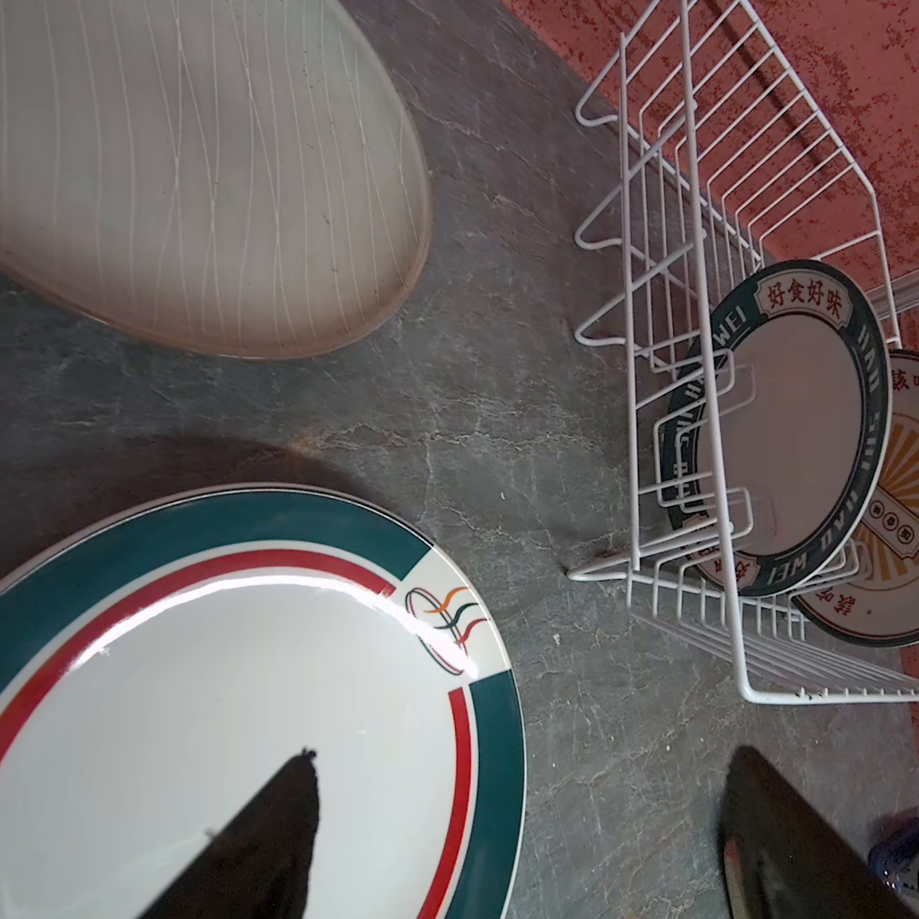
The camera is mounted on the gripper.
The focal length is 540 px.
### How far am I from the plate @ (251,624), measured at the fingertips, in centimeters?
13.7 cm.

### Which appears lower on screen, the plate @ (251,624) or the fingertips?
The fingertips.

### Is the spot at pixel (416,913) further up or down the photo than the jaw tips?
Down.

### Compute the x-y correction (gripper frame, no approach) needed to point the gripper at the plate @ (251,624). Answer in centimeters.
Left 9.7 cm, down 4.4 cm.

